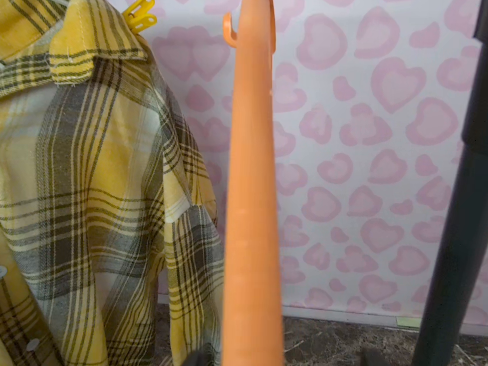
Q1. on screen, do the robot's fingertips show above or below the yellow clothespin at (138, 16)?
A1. below

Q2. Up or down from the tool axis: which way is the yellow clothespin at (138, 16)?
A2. up

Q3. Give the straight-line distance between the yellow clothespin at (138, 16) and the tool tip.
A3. approx 291mm

